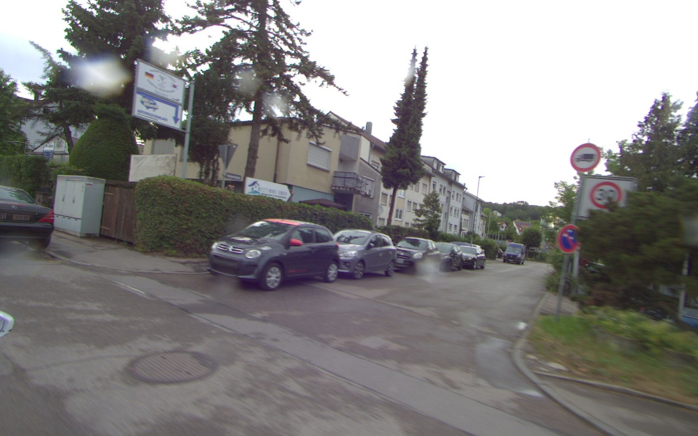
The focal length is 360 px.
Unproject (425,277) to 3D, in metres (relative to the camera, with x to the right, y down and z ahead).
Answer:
(2.92, 1.86, 13.97)

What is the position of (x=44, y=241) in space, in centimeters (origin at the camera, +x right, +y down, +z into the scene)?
(-685, 28, 802)

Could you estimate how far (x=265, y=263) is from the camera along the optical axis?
7.20 meters

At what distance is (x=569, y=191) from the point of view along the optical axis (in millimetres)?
25295

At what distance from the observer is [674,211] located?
5.05 metres

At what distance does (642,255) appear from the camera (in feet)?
18.5

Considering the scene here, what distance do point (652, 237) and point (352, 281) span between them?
6.53 metres

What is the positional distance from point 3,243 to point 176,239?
348 centimetres

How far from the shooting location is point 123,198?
10253mm

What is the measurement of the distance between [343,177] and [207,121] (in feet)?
40.5

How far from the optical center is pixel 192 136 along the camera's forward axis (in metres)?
11.0

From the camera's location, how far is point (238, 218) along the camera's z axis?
1040 centimetres

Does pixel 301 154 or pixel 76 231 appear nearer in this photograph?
pixel 76 231

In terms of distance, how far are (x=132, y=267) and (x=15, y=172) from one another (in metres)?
11.3

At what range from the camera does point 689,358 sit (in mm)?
4680

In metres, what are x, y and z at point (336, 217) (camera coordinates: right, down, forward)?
(-0.58, -0.39, 14.53)

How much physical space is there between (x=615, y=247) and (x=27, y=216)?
37.0ft

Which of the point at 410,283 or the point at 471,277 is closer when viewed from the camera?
the point at 410,283

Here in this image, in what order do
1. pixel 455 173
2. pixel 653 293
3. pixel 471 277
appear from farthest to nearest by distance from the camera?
pixel 455 173 > pixel 471 277 > pixel 653 293

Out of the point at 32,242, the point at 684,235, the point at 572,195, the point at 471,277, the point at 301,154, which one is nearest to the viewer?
the point at 684,235

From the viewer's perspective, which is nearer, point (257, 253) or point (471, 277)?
point (257, 253)

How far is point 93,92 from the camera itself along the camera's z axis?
14369 millimetres

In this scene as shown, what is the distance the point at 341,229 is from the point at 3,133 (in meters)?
22.2
